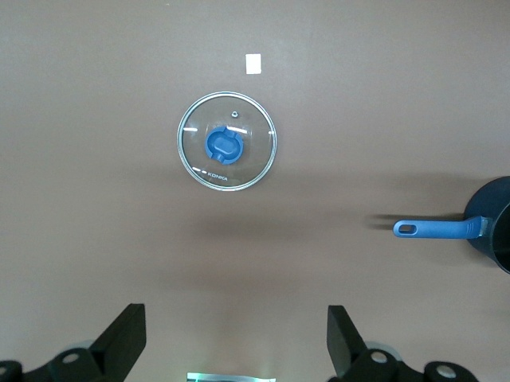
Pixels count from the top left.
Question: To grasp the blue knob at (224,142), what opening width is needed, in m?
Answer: Something like 0.062 metres.

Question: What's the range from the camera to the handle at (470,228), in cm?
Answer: It's roughly 49.9 centimetres from the lens.

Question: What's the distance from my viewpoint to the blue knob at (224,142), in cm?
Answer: I'd say 50.7 centimetres.

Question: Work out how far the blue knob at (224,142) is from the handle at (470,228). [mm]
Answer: It comes to 425 millimetres.

